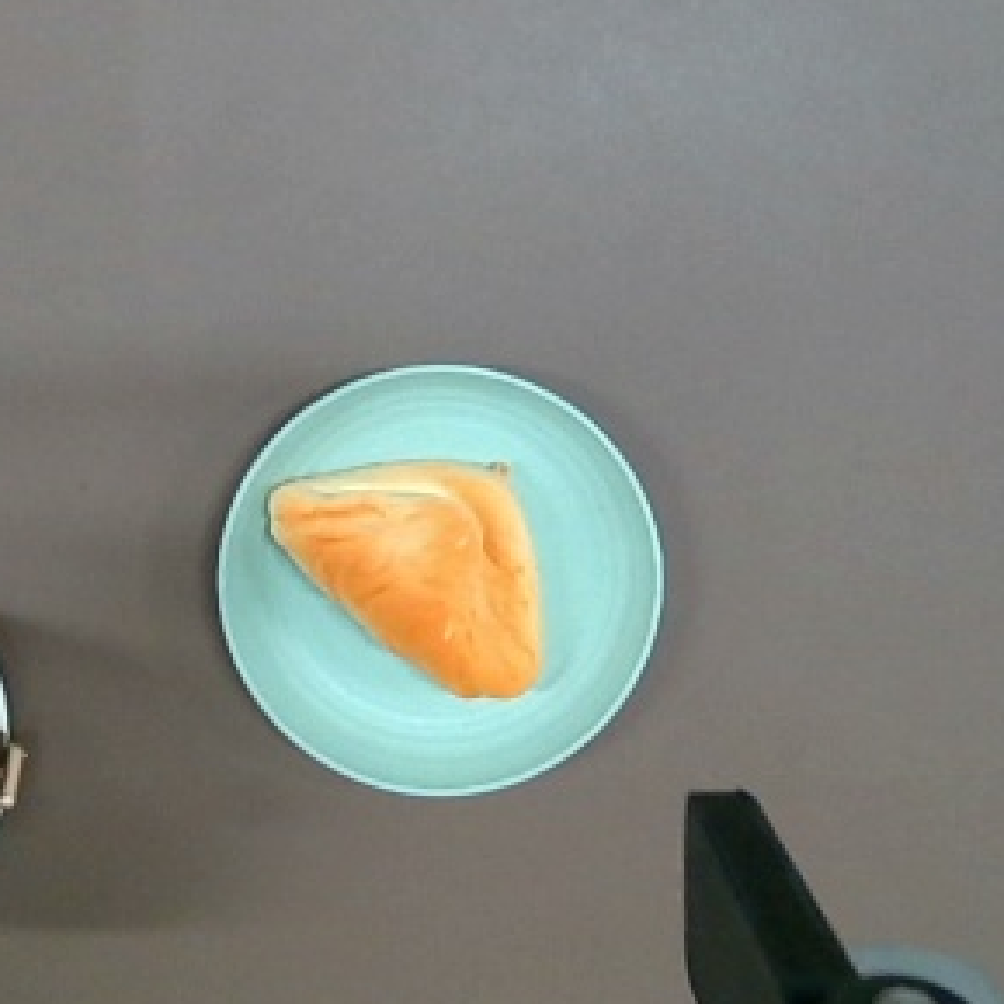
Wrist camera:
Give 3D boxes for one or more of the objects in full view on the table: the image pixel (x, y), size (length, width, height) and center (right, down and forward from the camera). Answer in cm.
light green plate: [356, 710]; [19.8, 19.6, 1.6]; [-2.9, 3.6, 62.9] cm

